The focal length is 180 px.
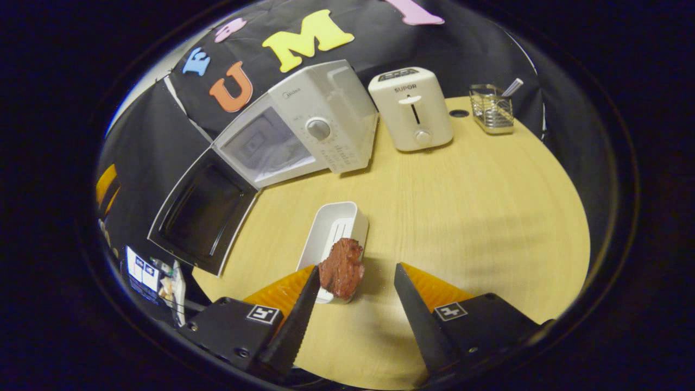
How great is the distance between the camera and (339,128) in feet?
0.833

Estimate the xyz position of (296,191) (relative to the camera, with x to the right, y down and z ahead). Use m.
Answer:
(-0.130, -0.022, 0.413)

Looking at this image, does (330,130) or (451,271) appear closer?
(451,271)

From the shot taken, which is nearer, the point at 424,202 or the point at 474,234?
the point at 474,234

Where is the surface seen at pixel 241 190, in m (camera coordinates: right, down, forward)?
(-0.332, -0.032, 0.460)

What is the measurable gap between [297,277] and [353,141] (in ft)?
0.799

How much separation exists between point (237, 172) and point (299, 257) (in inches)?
14.62

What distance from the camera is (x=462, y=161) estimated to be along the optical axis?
242 millimetres

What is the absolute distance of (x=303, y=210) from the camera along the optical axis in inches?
13.69

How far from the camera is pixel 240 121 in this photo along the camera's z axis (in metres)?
0.292

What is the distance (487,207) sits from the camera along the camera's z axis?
0.569 feet

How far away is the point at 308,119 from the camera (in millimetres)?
242

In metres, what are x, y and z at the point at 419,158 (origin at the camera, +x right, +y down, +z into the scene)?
(0.129, -0.085, 0.291)

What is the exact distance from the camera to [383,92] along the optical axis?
8.71 inches

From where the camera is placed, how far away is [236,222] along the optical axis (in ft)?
1.391

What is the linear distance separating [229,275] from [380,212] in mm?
400

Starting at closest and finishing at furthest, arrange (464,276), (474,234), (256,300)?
(256,300), (464,276), (474,234)

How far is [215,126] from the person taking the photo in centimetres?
70.3

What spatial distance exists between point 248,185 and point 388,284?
1.631 ft

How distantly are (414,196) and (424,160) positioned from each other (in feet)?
0.303

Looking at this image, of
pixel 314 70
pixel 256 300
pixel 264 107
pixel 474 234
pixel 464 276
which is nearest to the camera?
pixel 256 300

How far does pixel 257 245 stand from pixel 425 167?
391 mm

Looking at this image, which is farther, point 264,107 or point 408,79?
point 264,107
